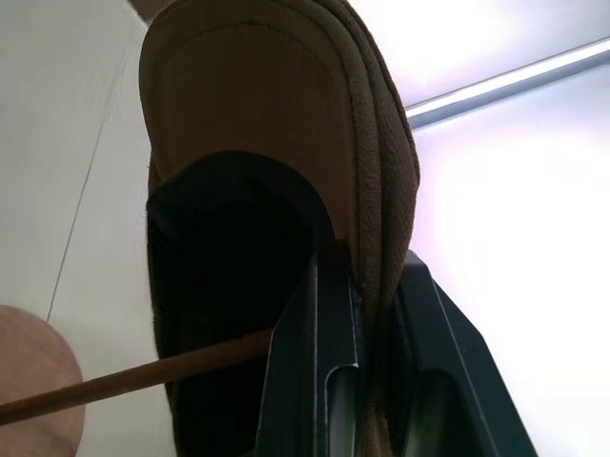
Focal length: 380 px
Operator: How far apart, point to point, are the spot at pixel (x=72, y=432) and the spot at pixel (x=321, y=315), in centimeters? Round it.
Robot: Around 31 cm
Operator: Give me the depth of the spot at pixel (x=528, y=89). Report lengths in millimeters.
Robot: Around 940 mm
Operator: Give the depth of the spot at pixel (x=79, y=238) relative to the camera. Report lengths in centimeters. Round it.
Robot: Around 36 cm
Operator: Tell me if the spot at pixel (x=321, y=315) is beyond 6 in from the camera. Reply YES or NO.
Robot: NO
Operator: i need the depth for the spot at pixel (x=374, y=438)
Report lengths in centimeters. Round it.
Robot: Around 7 cm
